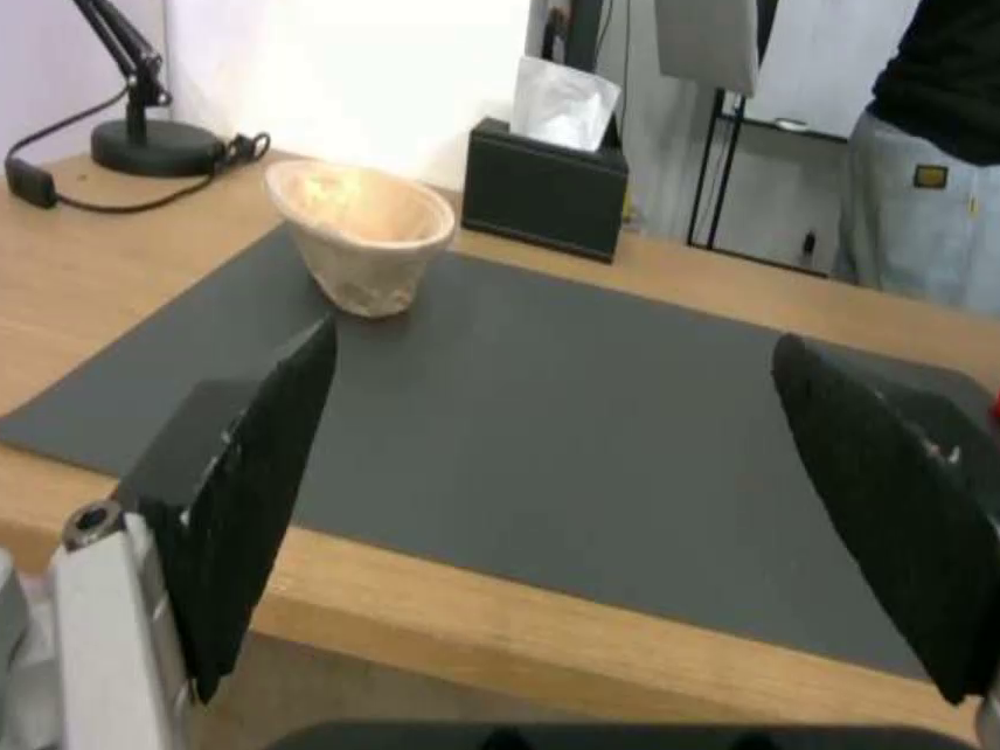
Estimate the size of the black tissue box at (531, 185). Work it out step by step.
True size ≈ 19.7 cm
Opposite edges: (466, 170), (623, 207)
Size in pixels = √((623 − 466)² + (207 − 170)²) = 161 px
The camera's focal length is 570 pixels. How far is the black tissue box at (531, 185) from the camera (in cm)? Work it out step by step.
Depth = focal length × true size / size in pixels = 570 × 19.7 / 161 = 69.7 cm
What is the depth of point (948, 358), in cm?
65.8
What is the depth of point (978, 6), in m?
1.007
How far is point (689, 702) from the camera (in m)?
0.257
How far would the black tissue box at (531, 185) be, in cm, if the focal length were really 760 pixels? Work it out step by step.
Depth = focal length × true size / size in pixels = 760 × 19.7 / 161 = 93.0 cm
